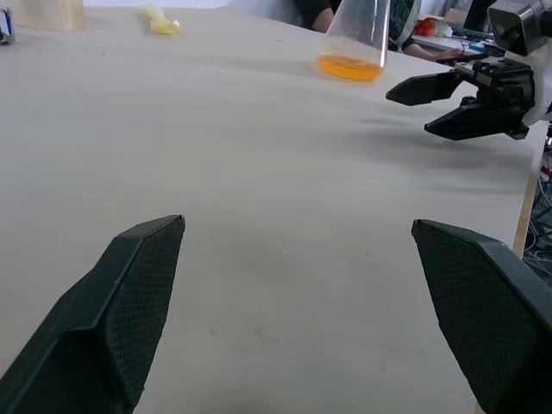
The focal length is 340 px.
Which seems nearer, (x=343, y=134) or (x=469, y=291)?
(x=469, y=291)

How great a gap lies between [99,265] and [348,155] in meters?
0.223

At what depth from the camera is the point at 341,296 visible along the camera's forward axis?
14.2cm

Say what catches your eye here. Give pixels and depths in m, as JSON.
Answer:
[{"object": "flask", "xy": [355, 38], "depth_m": 0.440}]

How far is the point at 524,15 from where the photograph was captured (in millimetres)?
263

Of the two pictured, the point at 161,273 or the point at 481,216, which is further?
the point at 481,216

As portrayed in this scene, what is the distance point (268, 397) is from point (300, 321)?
0.109 feet

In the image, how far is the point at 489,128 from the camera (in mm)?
302

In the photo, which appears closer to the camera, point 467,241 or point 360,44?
point 467,241

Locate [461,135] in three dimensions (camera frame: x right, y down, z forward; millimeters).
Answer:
(172, -66, 306)

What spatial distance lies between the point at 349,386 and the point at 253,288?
5.2cm

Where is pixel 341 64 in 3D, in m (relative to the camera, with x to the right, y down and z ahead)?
(0.094, -0.199, 0.467)

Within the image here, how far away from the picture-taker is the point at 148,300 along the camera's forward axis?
73mm

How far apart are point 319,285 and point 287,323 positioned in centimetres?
2.4

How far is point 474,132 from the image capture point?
0.305 m

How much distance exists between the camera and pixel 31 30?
1.543 ft

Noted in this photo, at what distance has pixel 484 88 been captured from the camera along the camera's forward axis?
302 millimetres

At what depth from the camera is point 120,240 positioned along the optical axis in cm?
7.5
